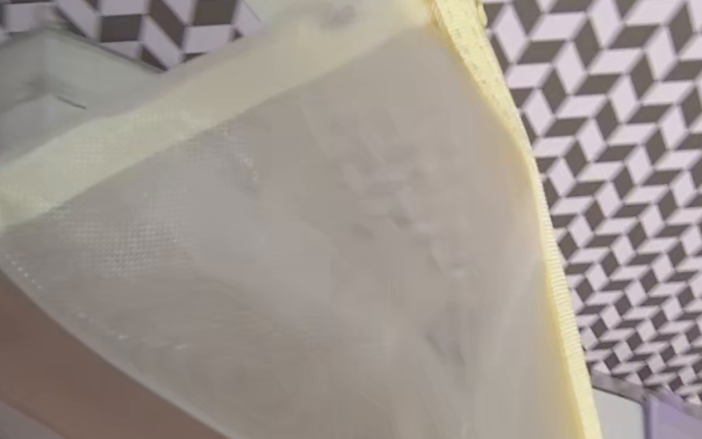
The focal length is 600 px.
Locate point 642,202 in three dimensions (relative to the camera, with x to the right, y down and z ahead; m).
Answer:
(0.249, -0.013, 0.480)

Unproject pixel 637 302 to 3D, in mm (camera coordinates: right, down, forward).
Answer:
(287, 77, 562)

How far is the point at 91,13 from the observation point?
416mm

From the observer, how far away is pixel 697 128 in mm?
426

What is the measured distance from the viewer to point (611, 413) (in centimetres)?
62.9

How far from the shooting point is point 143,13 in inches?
16.25

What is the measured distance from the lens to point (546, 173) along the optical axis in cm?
47.1

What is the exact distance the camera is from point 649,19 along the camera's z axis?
0.375 metres

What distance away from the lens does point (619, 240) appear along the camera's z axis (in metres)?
0.510

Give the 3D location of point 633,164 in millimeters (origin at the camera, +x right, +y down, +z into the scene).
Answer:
(229, -41, 457)

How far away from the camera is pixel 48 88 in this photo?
298mm

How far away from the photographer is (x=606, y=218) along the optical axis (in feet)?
1.625
